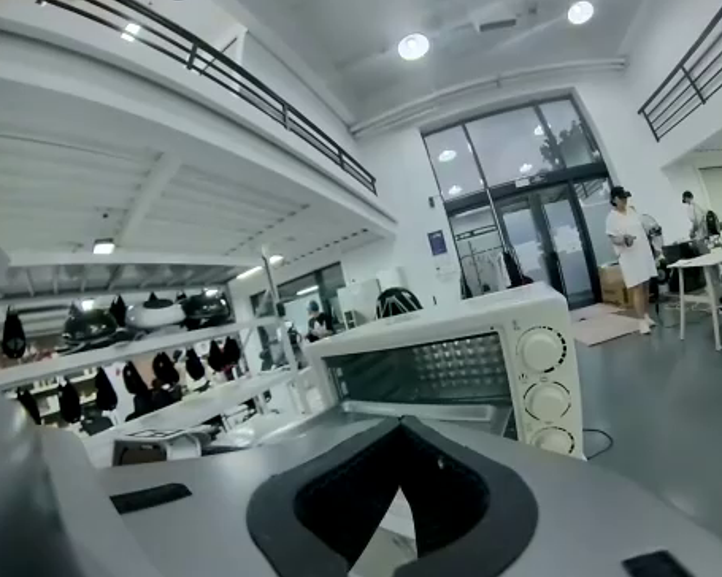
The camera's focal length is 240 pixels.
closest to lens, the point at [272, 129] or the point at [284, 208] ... point at [272, 129]
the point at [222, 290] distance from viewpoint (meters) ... 1.91
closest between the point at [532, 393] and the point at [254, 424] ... point at [532, 393]
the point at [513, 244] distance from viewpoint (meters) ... 3.64
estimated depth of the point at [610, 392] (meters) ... 1.09
